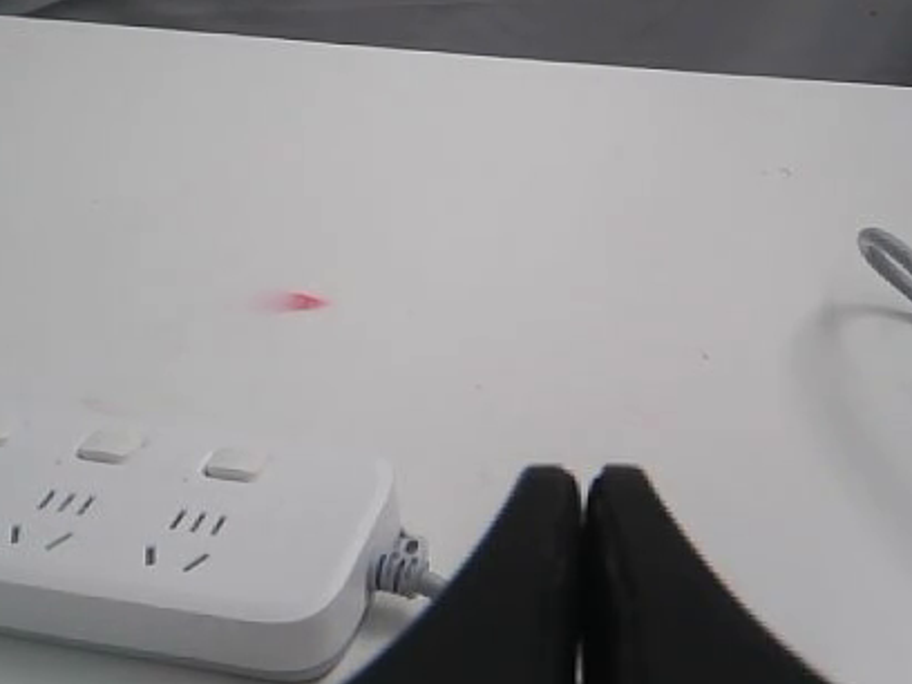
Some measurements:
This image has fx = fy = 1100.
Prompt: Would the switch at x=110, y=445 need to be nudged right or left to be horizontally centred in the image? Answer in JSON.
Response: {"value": "right"}

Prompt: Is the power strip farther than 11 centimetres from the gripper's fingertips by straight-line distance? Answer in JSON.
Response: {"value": true}

